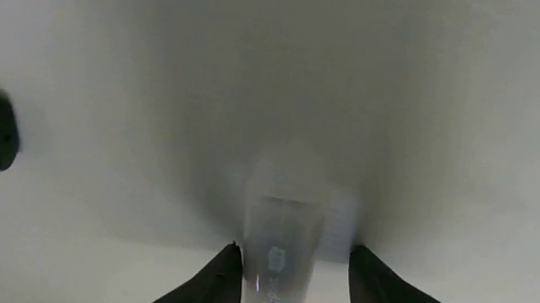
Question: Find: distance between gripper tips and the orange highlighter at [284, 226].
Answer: 0.7 in in a straight line.

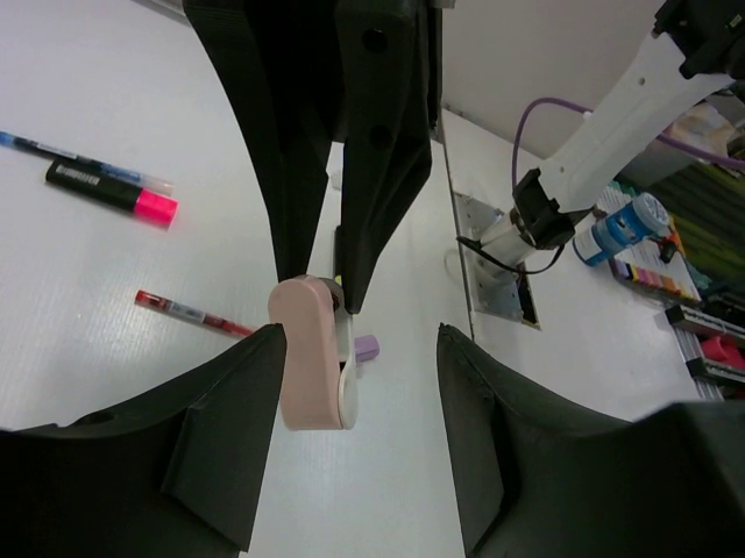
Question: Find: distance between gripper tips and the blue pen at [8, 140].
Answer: 16.4 in in a straight line.

